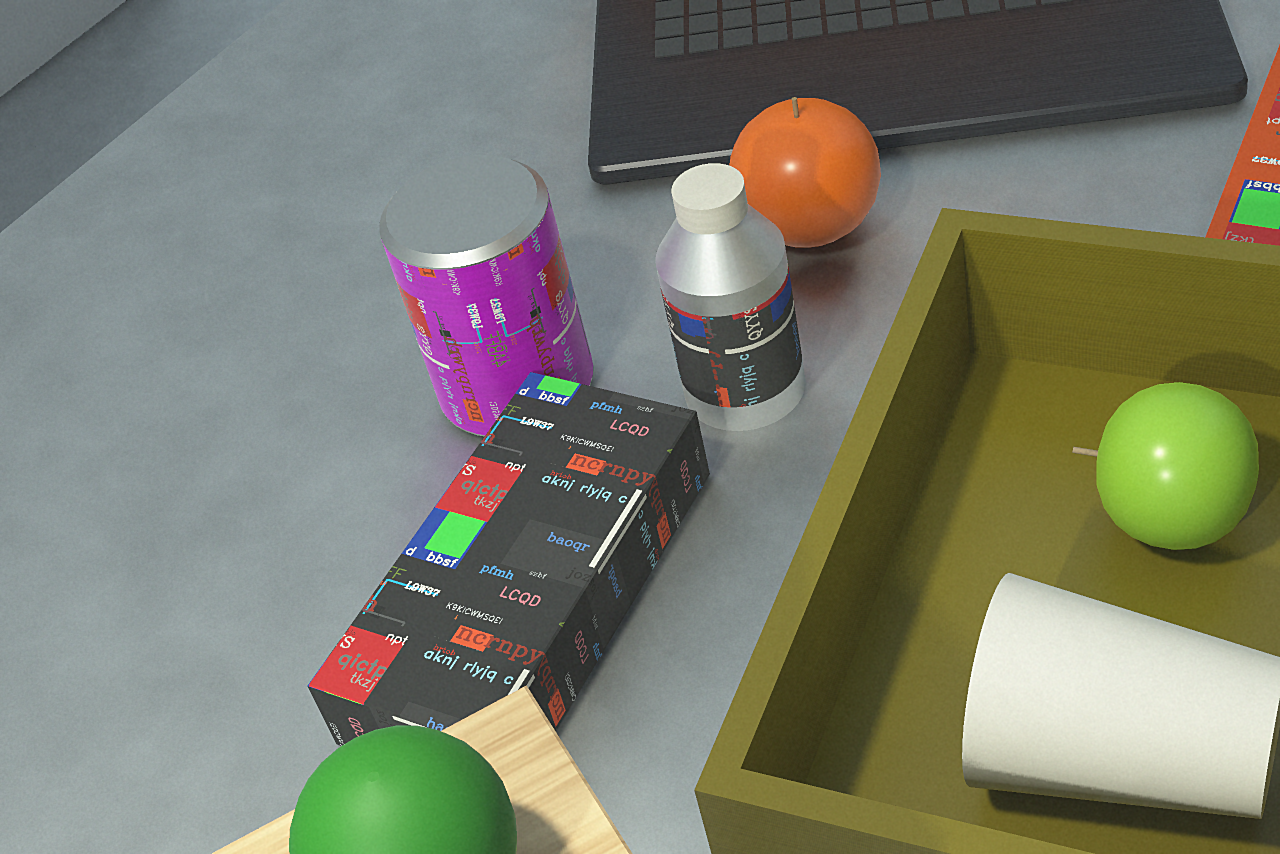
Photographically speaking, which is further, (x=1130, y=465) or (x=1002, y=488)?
(x=1002, y=488)

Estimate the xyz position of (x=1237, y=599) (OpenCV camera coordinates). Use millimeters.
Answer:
(228, 66, 703)

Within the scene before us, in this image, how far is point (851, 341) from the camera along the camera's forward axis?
843 mm

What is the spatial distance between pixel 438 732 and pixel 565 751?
56 mm

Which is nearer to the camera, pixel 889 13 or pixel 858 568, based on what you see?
pixel 858 568

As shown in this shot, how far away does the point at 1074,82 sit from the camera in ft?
3.05

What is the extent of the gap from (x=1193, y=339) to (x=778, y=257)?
0.577 feet

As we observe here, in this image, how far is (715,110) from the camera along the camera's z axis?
96.5 cm

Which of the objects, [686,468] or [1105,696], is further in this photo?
[686,468]

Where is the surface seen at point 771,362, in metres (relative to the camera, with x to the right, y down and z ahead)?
(0.057, -0.028, 0.792)

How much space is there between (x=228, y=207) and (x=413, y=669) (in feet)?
1.29

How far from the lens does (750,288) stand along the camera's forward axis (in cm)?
75.9

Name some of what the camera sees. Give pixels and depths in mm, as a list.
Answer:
- box (519, 562): 728 mm
- can (484, 284): 768 mm

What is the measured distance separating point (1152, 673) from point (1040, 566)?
5.09 inches

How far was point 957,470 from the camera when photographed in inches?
30.43

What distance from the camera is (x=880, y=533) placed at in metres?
0.72

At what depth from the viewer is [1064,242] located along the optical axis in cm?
75.5

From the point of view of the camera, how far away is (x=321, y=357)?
0.90 metres
